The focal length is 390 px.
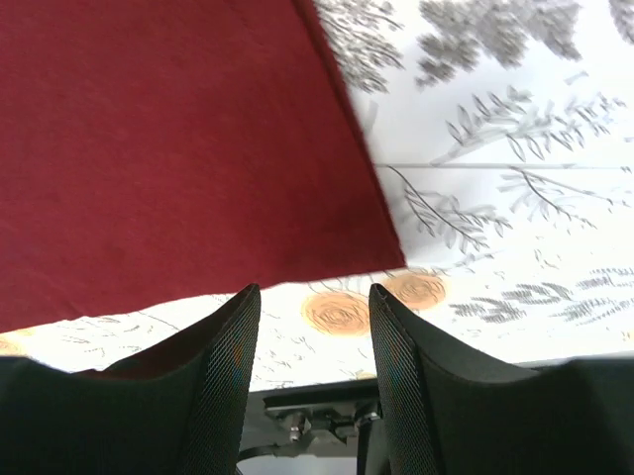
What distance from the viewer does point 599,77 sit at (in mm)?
103

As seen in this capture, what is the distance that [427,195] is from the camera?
0.451 feet

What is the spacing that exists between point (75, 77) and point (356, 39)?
0.297 feet

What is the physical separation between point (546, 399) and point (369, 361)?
0.634 ft

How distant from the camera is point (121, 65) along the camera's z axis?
11.9 centimetres

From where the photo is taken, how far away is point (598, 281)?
155 millimetres

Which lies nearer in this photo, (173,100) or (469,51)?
(469,51)

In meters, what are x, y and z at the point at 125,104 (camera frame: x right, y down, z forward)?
(-0.064, -0.046, 0.128)

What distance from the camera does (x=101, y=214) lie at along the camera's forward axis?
0.550 feet

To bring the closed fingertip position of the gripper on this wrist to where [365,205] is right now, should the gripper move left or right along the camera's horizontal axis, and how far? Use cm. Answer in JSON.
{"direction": "right", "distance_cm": 1.9}

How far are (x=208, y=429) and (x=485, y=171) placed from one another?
0.362 ft

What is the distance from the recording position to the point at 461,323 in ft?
0.614

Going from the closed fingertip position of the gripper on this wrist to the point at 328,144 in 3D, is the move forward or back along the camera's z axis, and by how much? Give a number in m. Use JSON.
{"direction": "back", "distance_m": 0.022}

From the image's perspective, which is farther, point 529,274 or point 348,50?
point 529,274

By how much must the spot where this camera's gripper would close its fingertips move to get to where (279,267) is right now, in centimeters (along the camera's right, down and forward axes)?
(-1.5, -0.8, 2.6)

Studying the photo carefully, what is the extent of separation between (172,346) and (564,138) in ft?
0.403

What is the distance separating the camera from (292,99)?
0.388ft

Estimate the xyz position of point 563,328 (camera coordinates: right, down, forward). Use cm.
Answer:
(11.4, 4.0, 17.9)

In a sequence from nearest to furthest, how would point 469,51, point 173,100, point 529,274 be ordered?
point 469,51 < point 173,100 < point 529,274

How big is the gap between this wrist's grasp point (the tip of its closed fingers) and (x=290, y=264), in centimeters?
2.7

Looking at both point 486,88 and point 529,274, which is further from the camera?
point 529,274

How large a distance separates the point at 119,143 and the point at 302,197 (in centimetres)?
6.9

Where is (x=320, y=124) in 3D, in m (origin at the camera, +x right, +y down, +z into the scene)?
(0.001, -0.037, 0.122)

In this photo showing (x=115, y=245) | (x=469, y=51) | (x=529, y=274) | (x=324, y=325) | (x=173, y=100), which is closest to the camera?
(x=469, y=51)

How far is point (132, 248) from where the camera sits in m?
0.181

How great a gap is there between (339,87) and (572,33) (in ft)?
0.198

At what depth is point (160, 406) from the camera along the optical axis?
2.22 inches
